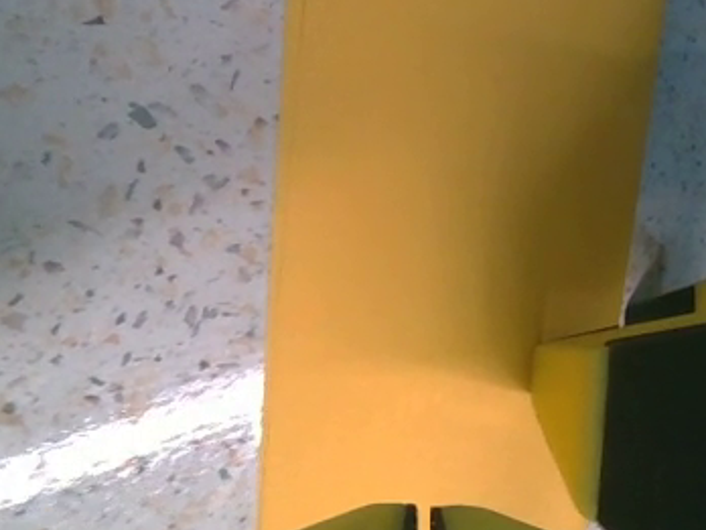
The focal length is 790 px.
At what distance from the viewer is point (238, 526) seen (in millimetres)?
158

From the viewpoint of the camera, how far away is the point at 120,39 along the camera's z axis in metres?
0.127

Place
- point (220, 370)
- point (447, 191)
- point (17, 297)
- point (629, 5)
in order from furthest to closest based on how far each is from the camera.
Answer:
point (629, 5)
point (447, 191)
point (220, 370)
point (17, 297)

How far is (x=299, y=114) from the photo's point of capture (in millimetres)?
147

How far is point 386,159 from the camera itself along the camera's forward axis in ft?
0.522

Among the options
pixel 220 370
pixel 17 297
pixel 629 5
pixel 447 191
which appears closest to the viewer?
pixel 17 297

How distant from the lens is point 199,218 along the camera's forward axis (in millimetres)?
140

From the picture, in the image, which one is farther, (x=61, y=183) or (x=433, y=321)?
(x=433, y=321)

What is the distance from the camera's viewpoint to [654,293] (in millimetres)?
220

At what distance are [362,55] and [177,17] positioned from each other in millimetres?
37

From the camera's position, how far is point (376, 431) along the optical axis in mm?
173

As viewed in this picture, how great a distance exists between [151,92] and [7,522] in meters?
0.074

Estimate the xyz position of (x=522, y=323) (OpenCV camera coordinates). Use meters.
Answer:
(0.041, 0.014, 0.190)

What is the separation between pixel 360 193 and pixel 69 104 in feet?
0.186

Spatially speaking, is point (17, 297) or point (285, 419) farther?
point (285, 419)

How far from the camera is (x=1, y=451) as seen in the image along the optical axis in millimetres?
130

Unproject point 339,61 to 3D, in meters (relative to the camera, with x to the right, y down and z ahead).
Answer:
(-0.002, -0.038, 0.149)

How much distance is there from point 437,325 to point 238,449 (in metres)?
0.051

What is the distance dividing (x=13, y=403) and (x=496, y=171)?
0.107 meters

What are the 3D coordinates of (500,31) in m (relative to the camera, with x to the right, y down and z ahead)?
(0.032, -0.051, 0.169)

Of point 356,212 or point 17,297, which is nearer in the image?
point 17,297

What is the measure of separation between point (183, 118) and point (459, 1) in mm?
64

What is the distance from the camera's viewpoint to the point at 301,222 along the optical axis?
0.152 m
